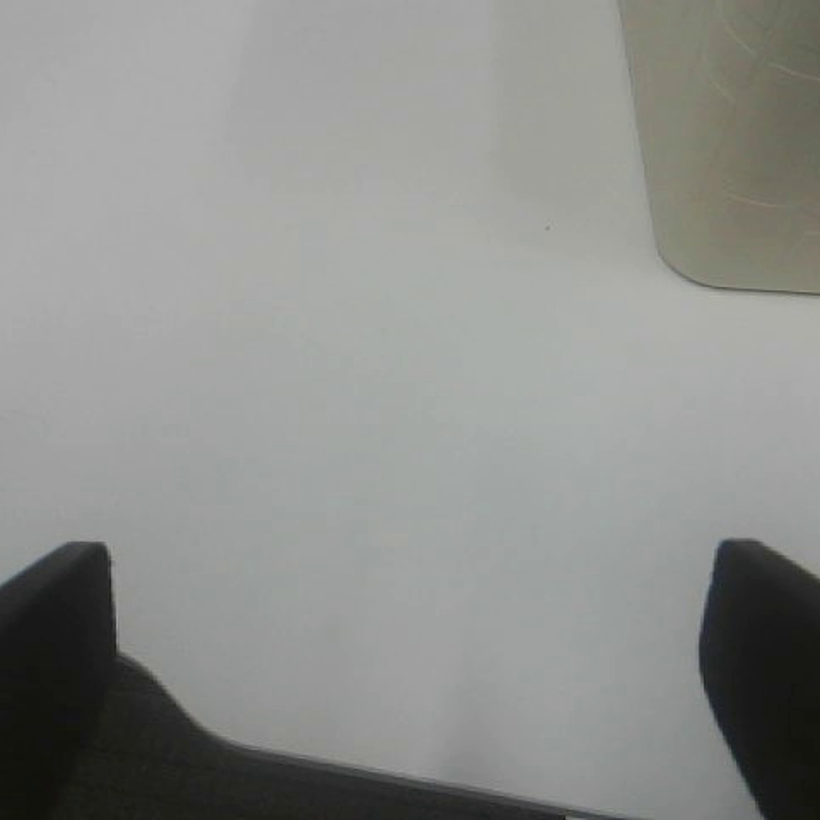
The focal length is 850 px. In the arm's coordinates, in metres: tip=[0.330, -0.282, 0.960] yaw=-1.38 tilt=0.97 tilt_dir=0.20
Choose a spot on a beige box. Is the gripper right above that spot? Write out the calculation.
Beige box: at (793, 154)
Going straight down, the gripper lands: below the picture
Offset right in the picture ≈ 0.159 m
Offset up in the picture ≈ 0.230 m
Picture right, in the arm's axes = (cos(yaw), sin(yaw)) = (cos(-1.38), sin(-1.38)) = (0.190, -0.982)
Picture up, in the arm's axes = (-sin(yaw), cos(yaw)) = (0.982, 0.190)
Move = offset right · picture right + offset up · picture up = 0.159 · (0.190, -0.982) + 0.230 · (0.982, 0.190) = (0.256, -0.112) m
Target = tip + move = (0.330, -0.282) + (0.256, -0.112) = (0.586, -0.394) m
Distance to move = √(0.256² + (-0.112)²) = 0.279 m
Lined up (within 0.02 m)? 0.279 ≥ 0.02, so no
